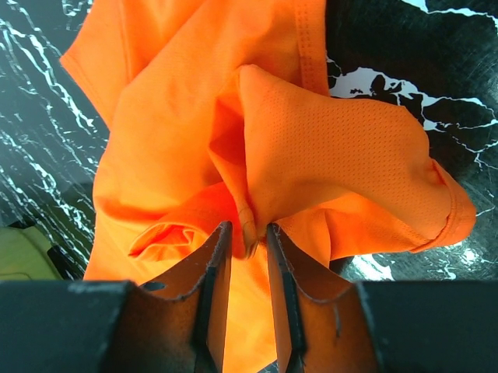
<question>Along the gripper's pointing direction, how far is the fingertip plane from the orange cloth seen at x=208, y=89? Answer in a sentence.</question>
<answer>Moving straight along its axis, the tool tip reaches the level of the orange cloth seen at x=208, y=89 after 92 mm.</answer>
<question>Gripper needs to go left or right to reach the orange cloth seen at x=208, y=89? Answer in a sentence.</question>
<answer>For alignment with the orange cloth seen at x=208, y=89, the direction of travel is left.</answer>
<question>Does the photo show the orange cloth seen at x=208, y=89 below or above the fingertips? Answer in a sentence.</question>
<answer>The orange cloth seen at x=208, y=89 appears above the fingertips in the photo.</answer>
